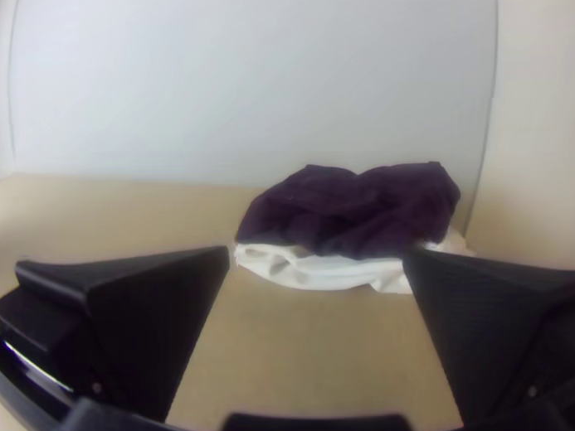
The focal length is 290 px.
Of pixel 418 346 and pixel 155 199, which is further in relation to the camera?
pixel 155 199

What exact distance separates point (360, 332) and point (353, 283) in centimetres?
6.0

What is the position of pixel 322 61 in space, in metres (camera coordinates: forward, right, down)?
(0.616, 0.079, -0.372)

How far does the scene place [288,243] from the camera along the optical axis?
325 millimetres

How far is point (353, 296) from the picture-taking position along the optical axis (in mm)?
293

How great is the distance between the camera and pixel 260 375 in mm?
206

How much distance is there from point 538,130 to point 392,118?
430mm

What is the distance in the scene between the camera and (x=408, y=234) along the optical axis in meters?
0.287

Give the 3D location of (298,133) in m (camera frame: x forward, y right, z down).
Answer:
(0.703, 0.026, -0.207)

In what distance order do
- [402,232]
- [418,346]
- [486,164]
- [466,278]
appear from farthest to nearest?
[486,164] → [402,232] → [418,346] → [466,278]

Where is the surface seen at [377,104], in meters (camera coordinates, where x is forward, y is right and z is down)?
(0.652, 0.223, -0.279)

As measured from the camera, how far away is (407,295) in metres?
0.287

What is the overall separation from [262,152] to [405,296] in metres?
0.548

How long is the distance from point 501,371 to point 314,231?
0.270 meters

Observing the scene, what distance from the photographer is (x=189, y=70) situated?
2.123 ft

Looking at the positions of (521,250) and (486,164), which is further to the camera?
(486,164)

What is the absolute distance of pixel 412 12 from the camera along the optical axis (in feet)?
1.746

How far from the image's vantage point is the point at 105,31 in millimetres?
598

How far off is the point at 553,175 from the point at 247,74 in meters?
0.831

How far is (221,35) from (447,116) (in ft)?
2.099

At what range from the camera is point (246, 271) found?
33.2 centimetres

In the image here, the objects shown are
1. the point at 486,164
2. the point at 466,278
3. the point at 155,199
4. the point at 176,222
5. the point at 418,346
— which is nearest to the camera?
the point at 466,278

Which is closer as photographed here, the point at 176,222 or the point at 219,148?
the point at 176,222
